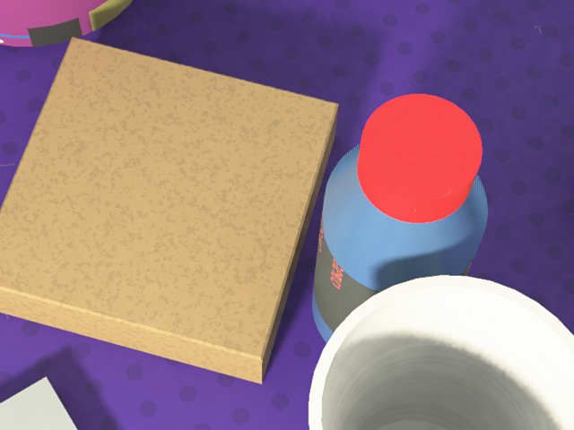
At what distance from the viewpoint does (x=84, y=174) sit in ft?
1.29

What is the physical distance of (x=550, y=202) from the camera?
0.42 meters

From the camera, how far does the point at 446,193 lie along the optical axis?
0.974 feet

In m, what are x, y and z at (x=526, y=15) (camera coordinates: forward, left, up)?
(0.452, -0.089, 0.074)

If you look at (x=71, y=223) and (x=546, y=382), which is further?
(x=71, y=223)

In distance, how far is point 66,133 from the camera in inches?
15.67

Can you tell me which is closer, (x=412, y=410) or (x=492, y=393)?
(x=492, y=393)

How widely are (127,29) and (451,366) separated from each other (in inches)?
7.15

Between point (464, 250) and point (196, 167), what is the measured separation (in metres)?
0.11

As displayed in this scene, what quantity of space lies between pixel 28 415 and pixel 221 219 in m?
0.09

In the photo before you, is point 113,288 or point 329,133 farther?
point 329,133

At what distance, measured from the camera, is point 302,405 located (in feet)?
1.27

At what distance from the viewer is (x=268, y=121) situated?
402mm

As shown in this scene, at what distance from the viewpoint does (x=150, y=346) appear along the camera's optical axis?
386 mm

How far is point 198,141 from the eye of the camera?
39.8 centimetres

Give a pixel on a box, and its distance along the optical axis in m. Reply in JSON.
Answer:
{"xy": [163, 208], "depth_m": 0.388}

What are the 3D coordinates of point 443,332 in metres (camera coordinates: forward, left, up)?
(0.330, -0.042, -0.032)
